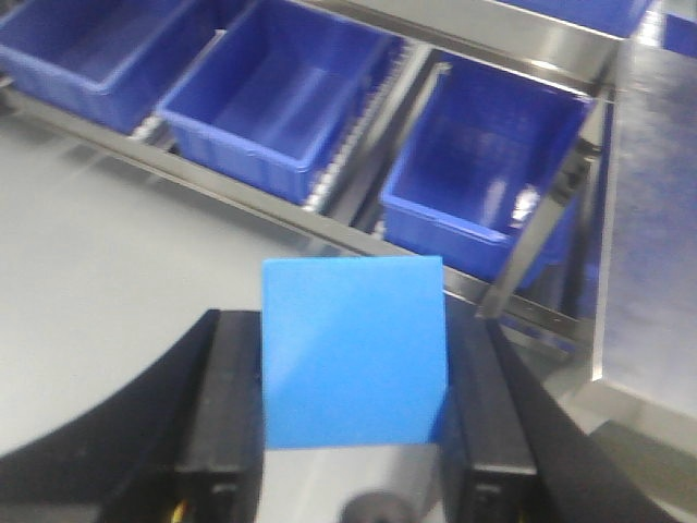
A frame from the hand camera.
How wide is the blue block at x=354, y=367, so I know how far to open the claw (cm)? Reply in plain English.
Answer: The width across the blue block at x=354, y=367 works out to 4 cm.
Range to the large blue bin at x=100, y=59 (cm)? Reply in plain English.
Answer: The large blue bin at x=100, y=59 sits 135 cm from the camera.
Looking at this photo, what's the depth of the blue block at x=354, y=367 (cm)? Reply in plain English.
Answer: The photo places the blue block at x=354, y=367 at a depth of 10 cm.
